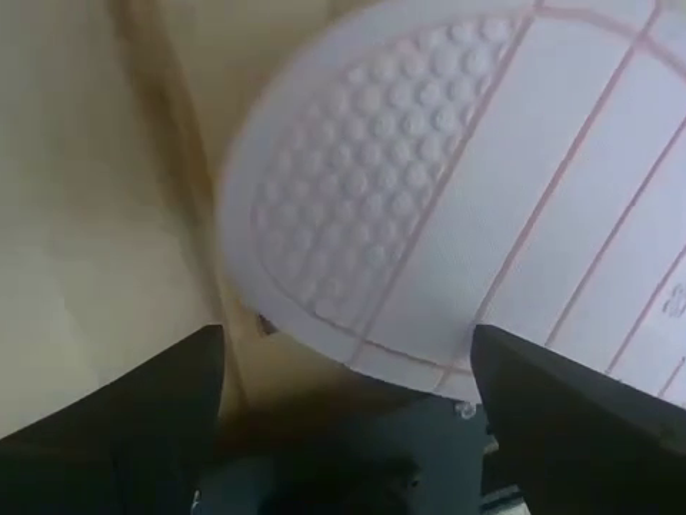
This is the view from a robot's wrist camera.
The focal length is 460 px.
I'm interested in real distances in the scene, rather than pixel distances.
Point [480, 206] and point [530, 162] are 15 millimeters apart.
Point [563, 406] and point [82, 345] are 142 millimeters apart.
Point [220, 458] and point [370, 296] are 96 millimeters apart.
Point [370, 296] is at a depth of 111 millimeters.
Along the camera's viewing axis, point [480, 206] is 109 millimeters out.
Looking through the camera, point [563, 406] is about 77 millimeters away.
